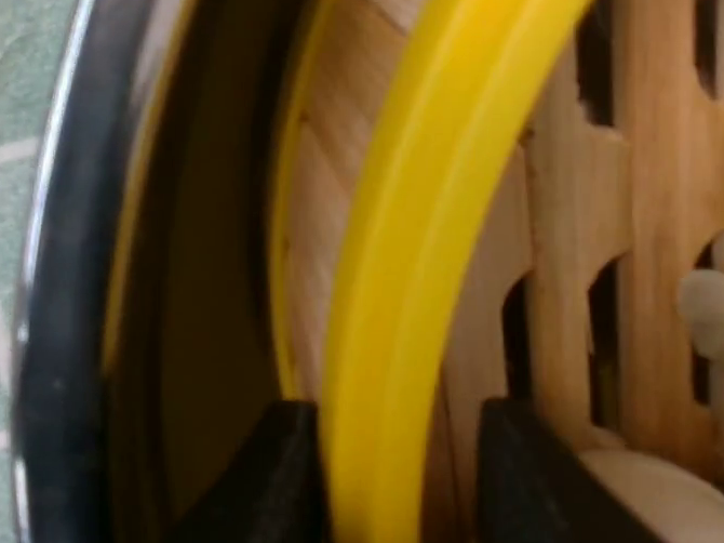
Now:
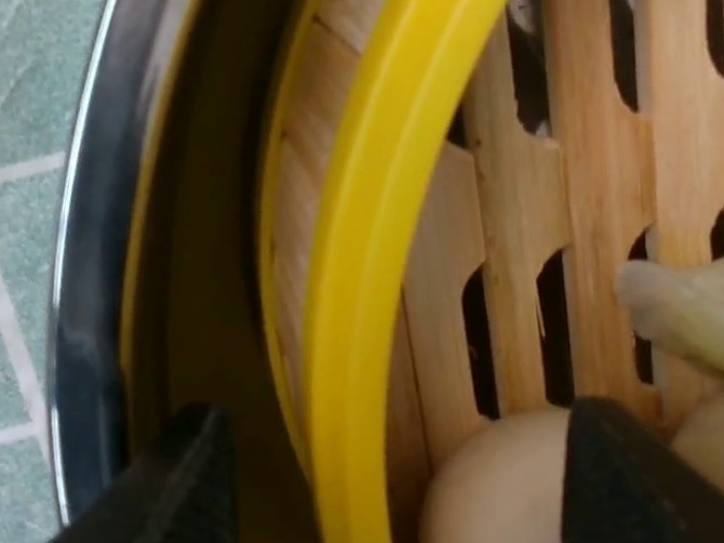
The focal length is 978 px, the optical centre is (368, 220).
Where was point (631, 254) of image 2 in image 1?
[697, 263]
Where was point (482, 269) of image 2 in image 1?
[527, 278]
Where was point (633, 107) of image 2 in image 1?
[712, 95]
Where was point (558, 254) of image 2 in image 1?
[614, 261]
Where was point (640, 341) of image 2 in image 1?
[698, 358]
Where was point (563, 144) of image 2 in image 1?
[628, 136]
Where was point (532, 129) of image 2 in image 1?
[594, 118]
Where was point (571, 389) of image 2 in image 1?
[618, 412]
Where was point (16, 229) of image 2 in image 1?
[3, 218]
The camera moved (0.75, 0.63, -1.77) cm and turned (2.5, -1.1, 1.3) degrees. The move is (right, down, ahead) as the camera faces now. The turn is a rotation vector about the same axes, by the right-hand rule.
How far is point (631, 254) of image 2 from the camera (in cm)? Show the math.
Same point in image 1: (697, 263)
Lens distortion: small
Without the rotation = (697, 263) rotated by (-2.5, 1.1, -1.3) degrees = (720, 299)
Shift in x = 720 - 631 = 89 px
Pixels from centre = 720 - 368 = 352 px
Depth = (focal length · move right - pixels from centre · move ahead) / shift = (978 · 0.75 - 352 · (-1.77)) / 89 = (733.5 - (-623.04)) / 89 = 1356.54 / 89 = 15.2 cm
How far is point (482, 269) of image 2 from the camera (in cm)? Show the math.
Same point in image 1: (527, 278)
Lens distortion: small
Without the rotation = (527, 278) rotated by (-2.5, 1.1, -1.3) degrees = (549, 317)
Shift in x = 549 - 482 = 67 px
Pixels from centre = 549 - 368 = 181 px
Depth = (focal length · move right - pixels from centre · move ahead) / shift = (978 · 0.75 - 181 · (-1.77)) / 67 = (733.5 - (-320.37)) / 67 = 1053.87 / 67 = 15.7 cm
